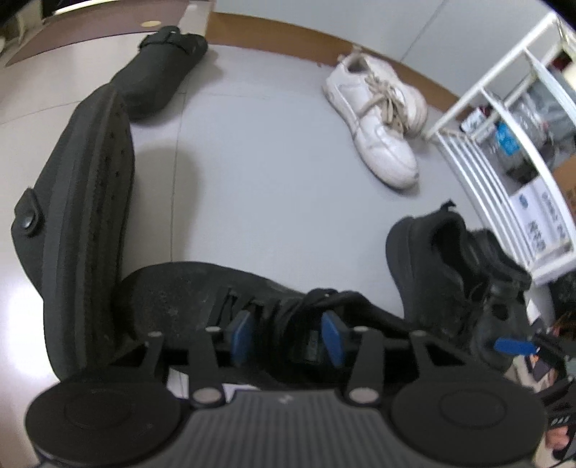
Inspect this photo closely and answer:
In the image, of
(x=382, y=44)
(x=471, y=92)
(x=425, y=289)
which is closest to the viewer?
(x=425, y=289)

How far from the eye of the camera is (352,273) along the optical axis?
0.330 m

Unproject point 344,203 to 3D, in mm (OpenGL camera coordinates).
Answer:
(86, 78, -369)

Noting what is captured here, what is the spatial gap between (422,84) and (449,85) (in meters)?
0.097

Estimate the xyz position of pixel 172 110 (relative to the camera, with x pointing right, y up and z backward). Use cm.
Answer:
(-17.2, 22.8, -34.1)

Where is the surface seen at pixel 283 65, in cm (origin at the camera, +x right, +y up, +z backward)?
(-0.2, 42.3, -47.8)

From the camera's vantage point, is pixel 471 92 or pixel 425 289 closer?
pixel 425 289

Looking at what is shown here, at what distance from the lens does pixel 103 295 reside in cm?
18.6

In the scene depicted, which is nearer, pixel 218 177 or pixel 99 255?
pixel 99 255

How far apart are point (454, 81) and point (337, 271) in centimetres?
72.6

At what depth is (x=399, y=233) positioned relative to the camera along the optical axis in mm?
327

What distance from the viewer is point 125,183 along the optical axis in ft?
0.755

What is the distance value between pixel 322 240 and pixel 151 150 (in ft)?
0.842

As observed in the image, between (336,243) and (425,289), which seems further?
(336,243)

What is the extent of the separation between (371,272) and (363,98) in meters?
0.281

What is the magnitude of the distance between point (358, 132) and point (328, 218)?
175 millimetres

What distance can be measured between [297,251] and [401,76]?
2.056ft

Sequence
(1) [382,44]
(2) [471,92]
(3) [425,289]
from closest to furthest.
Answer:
(3) [425,289]
(2) [471,92]
(1) [382,44]

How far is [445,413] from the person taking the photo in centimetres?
4.5

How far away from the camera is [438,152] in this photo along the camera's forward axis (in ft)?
1.757

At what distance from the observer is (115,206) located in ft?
0.698

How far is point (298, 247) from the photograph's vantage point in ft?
1.048

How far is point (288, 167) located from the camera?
362 mm
